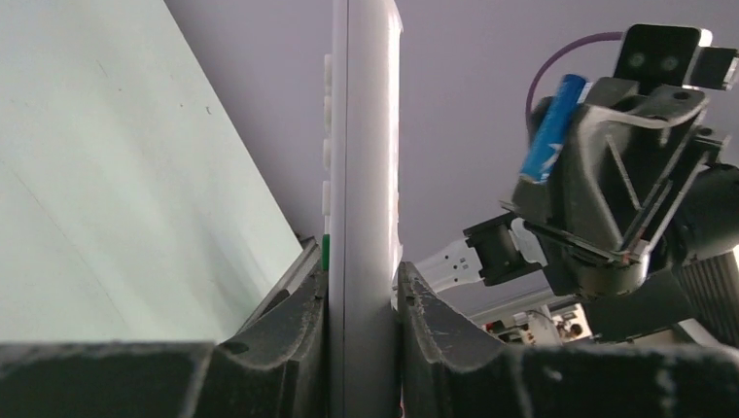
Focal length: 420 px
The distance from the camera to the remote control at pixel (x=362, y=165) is 104 mm.
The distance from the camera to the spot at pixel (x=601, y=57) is 716 mm.
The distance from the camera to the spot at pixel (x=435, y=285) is 591 mm.
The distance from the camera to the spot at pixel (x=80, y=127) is 477 mm.
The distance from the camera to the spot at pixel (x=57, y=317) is 371 mm.
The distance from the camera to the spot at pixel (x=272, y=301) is 677 mm.
